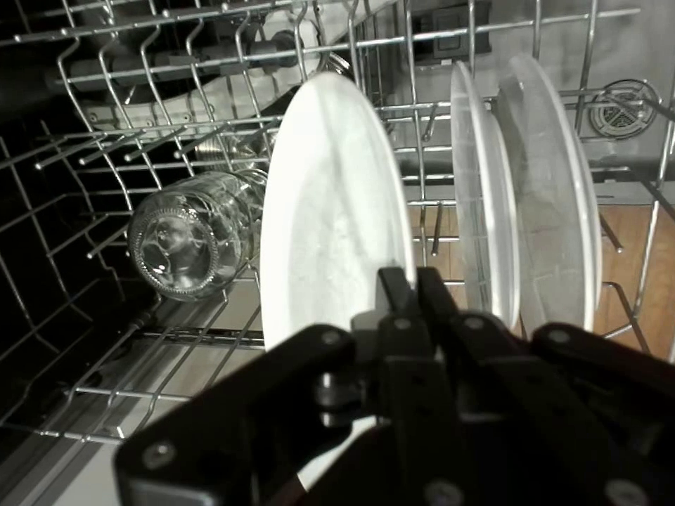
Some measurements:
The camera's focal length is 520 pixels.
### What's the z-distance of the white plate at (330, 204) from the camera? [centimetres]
26.8 centimetres

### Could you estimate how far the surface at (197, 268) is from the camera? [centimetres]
32.2 centimetres

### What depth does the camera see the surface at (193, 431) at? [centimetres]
9.0 centimetres

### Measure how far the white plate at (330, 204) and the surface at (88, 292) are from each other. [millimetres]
405 millimetres

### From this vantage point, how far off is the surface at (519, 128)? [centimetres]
28.7 centimetres

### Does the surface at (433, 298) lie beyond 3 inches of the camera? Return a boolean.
True

